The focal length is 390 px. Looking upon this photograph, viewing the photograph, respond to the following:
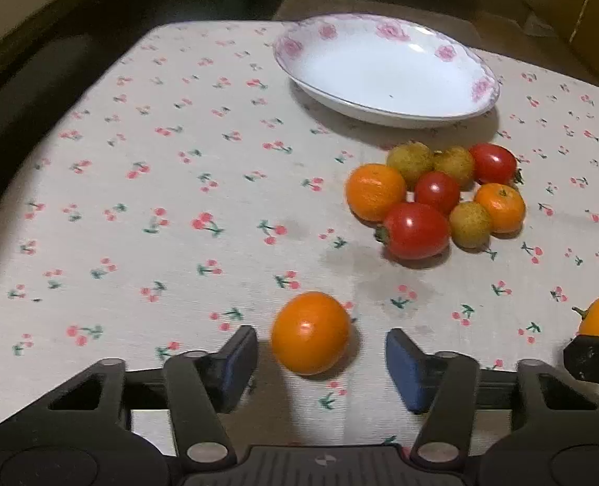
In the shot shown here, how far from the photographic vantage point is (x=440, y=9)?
3.725ft

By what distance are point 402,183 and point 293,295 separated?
0.09 metres

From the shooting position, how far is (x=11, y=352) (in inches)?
6.27

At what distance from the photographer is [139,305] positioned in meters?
0.18

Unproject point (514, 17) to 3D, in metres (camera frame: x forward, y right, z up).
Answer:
(1.188, 0.835, 0.906)

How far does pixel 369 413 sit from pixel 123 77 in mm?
336

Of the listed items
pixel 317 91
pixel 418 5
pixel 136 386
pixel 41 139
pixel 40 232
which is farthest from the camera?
pixel 418 5

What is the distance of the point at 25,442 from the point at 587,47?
50.85 inches

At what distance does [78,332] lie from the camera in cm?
17.1

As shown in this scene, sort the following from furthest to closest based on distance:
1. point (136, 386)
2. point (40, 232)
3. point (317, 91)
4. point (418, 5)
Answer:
point (418, 5), point (317, 91), point (40, 232), point (136, 386)

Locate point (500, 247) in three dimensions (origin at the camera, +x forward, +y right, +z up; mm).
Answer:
(215, 121, -3)

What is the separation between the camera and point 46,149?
24.8 cm

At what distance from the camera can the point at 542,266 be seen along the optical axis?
0.679 ft

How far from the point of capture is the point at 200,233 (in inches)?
8.35

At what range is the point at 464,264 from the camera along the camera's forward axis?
0.21 m

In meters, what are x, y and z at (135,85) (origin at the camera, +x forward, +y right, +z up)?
(0.302, -0.145, 0.137)

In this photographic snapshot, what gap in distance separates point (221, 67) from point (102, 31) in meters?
0.18

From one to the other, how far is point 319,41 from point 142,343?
294 millimetres

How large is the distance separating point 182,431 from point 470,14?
154.2 cm

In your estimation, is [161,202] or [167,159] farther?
[167,159]

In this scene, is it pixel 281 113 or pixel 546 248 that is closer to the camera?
pixel 546 248

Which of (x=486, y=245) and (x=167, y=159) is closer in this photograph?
(x=486, y=245)

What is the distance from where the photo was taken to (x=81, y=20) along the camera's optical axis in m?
0.31
